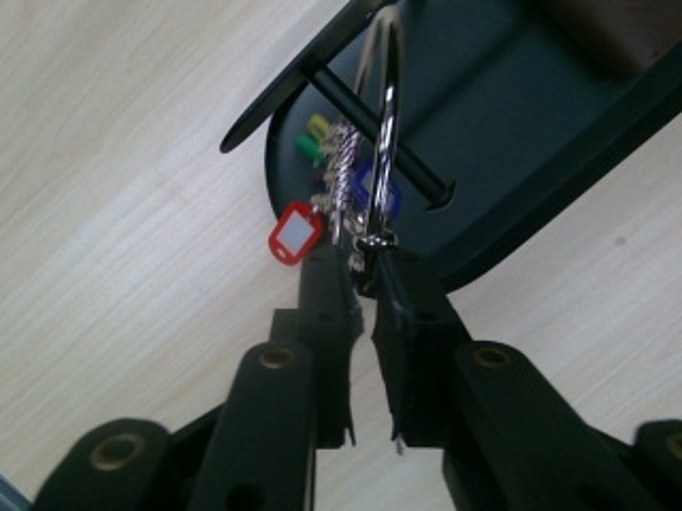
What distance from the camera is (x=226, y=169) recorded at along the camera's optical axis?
27.3 centimetres

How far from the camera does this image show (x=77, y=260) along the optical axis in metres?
0.277

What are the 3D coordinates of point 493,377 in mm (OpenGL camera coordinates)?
(22, -18, -67)

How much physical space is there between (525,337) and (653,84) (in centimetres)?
16.7

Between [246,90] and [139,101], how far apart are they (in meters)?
0.063

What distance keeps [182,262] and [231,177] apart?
0.199 feet

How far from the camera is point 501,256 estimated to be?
0.288m

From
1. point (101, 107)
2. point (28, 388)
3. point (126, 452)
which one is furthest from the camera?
point (28, 388)

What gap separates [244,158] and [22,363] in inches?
7.68

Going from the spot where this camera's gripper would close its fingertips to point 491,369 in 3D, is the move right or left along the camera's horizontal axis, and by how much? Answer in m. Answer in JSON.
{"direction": "right", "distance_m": 0.019}

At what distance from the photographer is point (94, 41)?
10.13 inches

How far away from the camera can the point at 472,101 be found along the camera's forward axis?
0.897 ft

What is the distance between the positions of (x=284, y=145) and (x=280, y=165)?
0.011 m

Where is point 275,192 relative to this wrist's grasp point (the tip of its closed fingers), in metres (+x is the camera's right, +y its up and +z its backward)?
(-0.042, 0.045, -0.161)

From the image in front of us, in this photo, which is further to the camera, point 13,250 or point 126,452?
point 13,250

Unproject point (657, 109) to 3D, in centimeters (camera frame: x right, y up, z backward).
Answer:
(18.5, 8.6, -27.9)

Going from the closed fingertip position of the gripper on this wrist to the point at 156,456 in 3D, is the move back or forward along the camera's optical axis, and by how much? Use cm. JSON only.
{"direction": "back", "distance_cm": 6.1}

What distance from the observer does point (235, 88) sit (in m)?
0.266

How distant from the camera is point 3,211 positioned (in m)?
0.269

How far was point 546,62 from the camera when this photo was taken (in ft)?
0.893

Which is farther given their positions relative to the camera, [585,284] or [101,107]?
[585,284]

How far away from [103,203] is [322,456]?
215 millimetres

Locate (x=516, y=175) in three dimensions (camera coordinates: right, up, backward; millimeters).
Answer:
(105, 48, -283)

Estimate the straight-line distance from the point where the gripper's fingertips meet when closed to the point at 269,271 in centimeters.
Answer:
17.7

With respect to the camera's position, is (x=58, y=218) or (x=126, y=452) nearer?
(x=126, y=452)

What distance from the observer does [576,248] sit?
29.3 centimetres

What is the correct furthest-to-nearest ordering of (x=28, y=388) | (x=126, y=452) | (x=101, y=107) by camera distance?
(x=28, y=388)
(x=101, y=107)
(x=126, y=452)
